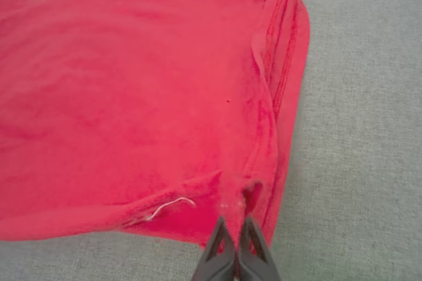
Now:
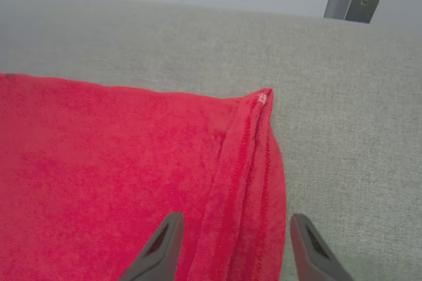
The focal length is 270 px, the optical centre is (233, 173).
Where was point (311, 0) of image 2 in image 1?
out of view
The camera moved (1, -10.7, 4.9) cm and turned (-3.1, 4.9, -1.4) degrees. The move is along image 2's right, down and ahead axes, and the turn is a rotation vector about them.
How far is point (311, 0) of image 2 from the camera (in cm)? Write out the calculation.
Same point in image 1: out of view, so can't triangulate
Depth ≈ 41.5 cm
